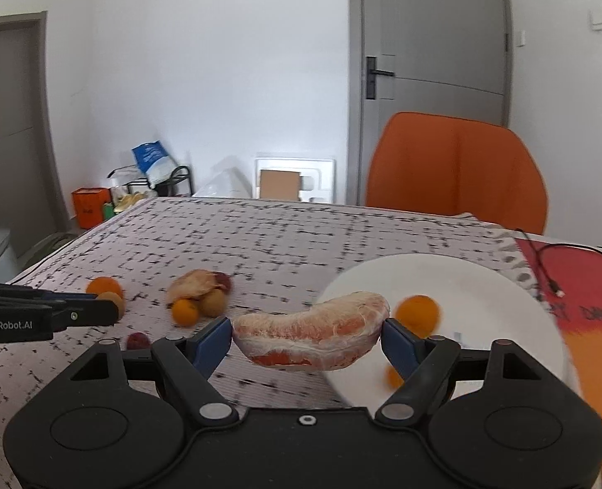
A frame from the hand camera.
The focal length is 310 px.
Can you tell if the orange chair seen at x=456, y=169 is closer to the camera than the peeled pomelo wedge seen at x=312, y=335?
no

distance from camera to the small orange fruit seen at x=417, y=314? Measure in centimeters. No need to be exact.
around 22 centimeters

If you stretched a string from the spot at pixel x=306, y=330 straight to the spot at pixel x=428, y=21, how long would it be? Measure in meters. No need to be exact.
around 1.71 meters

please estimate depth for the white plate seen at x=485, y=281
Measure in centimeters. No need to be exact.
around 26 centimeters

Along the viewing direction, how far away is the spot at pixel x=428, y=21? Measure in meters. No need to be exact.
around 1.18 meters

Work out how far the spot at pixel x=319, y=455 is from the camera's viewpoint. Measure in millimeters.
around 45 millimeters

